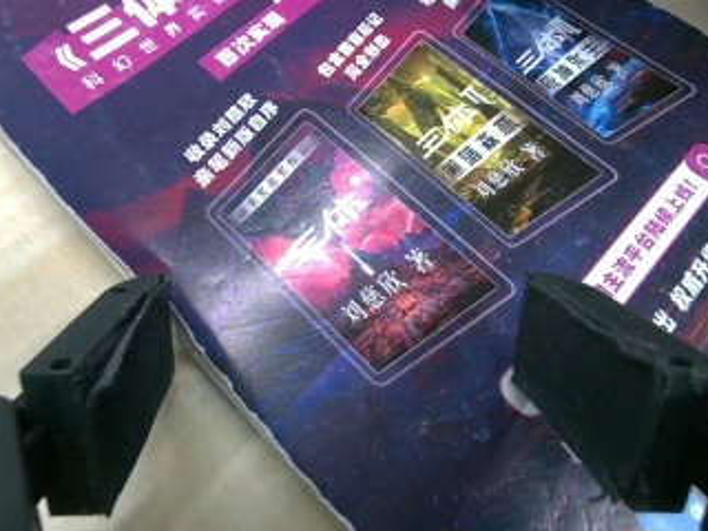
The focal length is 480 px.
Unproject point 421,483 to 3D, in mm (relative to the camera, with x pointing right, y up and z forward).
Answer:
(12, -38, 85)

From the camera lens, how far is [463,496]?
85 mm

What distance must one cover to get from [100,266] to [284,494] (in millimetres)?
62

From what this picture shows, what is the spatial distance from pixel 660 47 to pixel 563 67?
0.104 feet

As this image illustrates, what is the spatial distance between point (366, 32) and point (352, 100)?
29 millimetres

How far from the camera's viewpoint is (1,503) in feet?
0.14

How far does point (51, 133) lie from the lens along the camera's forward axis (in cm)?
10.3

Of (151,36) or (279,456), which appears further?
(151,36)

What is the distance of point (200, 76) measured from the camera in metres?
0.12

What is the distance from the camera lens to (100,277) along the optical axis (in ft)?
0.33

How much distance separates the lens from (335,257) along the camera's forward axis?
0.325 feet

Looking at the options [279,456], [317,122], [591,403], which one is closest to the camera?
[591,403]

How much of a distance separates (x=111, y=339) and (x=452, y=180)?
0.261 feet

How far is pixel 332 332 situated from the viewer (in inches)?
3.66

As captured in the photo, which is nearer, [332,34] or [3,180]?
[3,180]

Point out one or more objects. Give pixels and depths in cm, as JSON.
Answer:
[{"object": "magazine", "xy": [414, 200], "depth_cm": 10.8}]

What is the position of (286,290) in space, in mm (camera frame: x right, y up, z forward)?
(-14, -5, 95)

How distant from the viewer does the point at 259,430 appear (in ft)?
0.31
